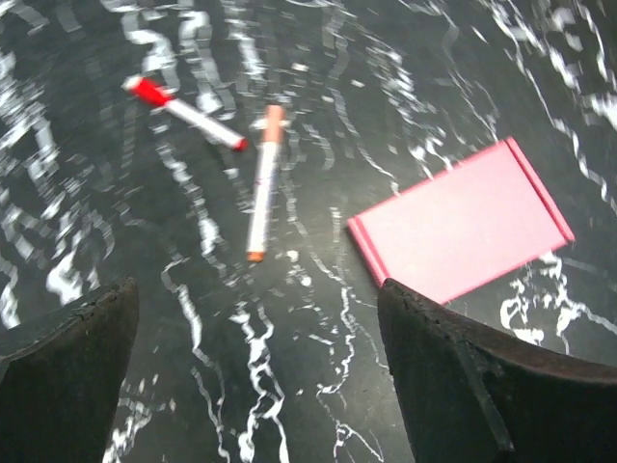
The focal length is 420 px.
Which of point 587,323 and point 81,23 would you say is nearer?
point 587,323

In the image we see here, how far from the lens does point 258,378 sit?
0.309 m

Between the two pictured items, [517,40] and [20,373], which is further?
[517,40]

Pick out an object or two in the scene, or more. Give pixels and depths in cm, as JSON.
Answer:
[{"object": "red-capped pen", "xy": [185, 112], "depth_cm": 32.9}, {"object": "orange-tipped pen", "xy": [263, 183], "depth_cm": 31.8}]

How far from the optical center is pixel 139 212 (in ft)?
1.067

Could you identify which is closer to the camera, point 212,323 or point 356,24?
point 212,323

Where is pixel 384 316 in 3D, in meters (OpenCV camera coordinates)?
(0.025, 0.029, 0.146)

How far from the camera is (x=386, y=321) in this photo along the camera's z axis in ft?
0.471

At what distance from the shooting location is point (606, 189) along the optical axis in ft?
1.074

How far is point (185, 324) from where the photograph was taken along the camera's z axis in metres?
0.314

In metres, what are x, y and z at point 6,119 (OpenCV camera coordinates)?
(-0.264, -0.099, 0.336)

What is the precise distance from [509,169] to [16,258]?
0.385m

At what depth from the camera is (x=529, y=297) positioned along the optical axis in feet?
1.040

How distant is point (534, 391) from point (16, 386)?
88 millimetres

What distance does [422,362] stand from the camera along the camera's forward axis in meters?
0.112

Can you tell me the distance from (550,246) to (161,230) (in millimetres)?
282

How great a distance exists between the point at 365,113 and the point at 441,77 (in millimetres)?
65

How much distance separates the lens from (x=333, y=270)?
0.319m
